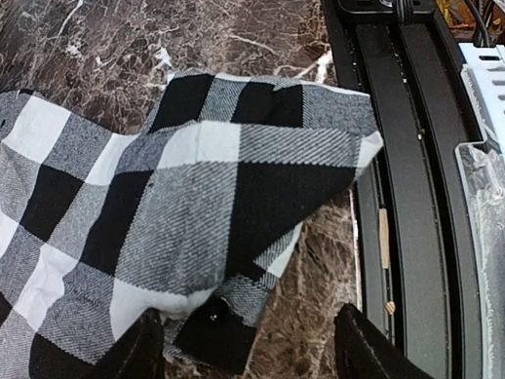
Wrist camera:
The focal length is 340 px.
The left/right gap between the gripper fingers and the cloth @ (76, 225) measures 0.083 m left.
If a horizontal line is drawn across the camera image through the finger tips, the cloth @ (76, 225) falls above it.
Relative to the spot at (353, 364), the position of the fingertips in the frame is higher.
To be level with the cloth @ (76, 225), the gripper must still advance 0.054 m.
